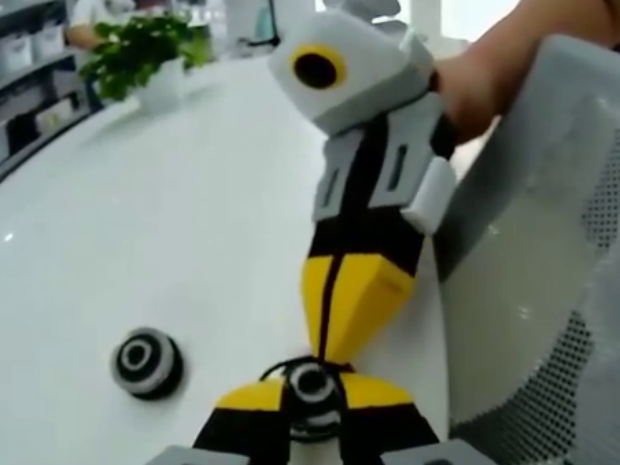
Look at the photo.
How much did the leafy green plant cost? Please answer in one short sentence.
The photo can't tell me what the plant cost.
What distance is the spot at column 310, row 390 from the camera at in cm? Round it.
12
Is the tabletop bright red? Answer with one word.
No
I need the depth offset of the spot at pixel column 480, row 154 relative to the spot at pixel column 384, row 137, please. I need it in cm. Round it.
4
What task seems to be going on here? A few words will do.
Handling small round black-and-grey parts with grippers
